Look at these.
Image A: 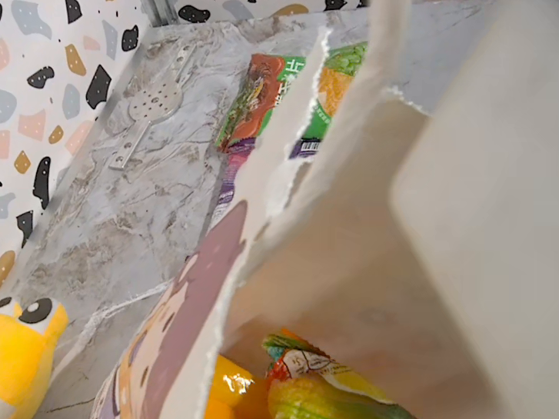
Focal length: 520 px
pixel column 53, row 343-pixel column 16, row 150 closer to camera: pixel column 53, row 343
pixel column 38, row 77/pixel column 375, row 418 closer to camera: pixel column 375, row 418
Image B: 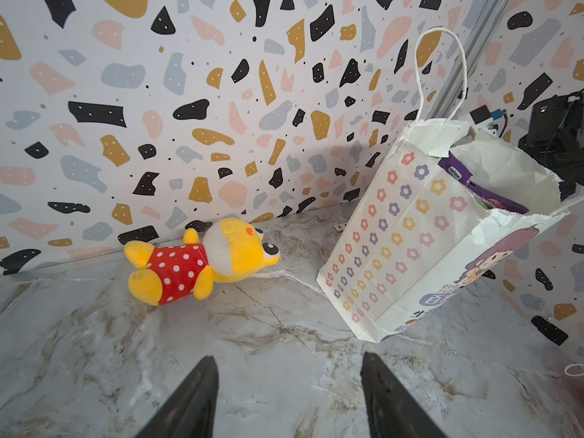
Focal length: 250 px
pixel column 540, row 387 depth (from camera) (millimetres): 374
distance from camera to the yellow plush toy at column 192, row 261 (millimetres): 337
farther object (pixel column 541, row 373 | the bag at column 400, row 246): pixel column 541, row 373
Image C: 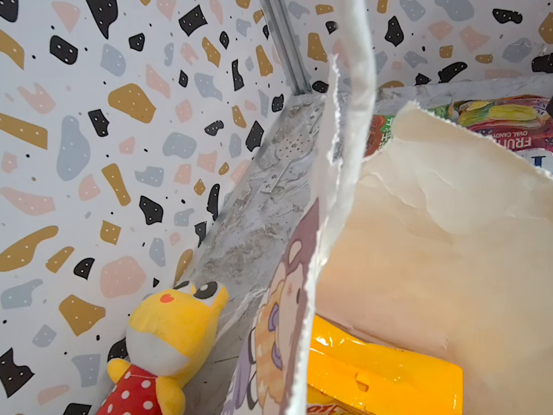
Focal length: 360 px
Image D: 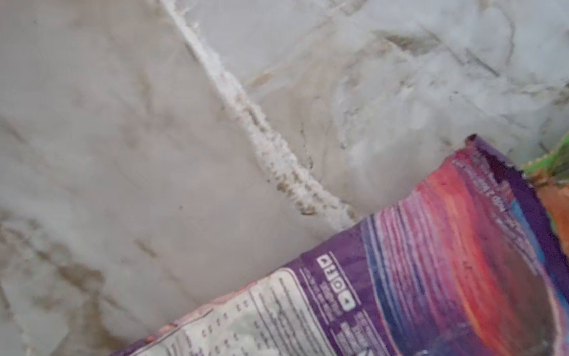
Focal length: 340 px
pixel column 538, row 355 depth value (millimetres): 89
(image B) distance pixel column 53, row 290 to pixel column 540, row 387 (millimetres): 739
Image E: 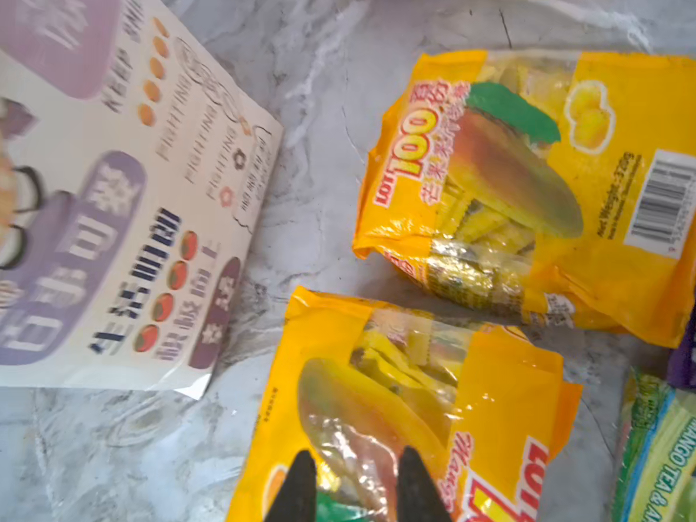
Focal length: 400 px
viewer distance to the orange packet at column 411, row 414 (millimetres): 176
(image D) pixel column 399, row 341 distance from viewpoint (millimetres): 89
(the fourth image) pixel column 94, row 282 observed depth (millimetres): 100
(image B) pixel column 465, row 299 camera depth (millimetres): 478
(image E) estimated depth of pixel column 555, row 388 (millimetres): 166
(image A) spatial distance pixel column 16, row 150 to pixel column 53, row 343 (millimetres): 245
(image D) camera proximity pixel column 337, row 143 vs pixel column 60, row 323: pixel column 60, row 323
